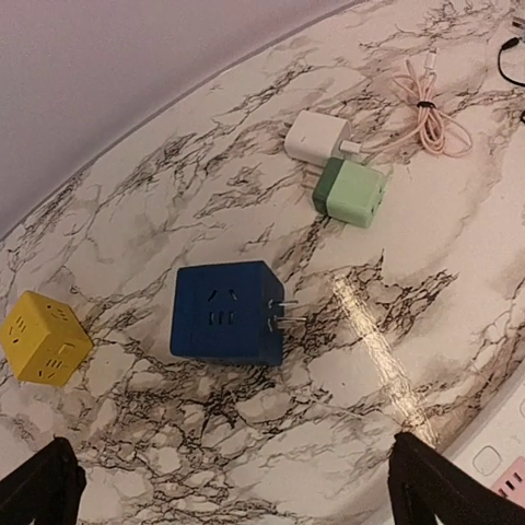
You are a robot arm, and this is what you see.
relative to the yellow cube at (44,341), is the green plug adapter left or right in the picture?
right

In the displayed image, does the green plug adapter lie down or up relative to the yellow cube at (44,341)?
up

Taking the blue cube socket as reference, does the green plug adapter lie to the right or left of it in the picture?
right

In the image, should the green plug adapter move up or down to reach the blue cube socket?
down

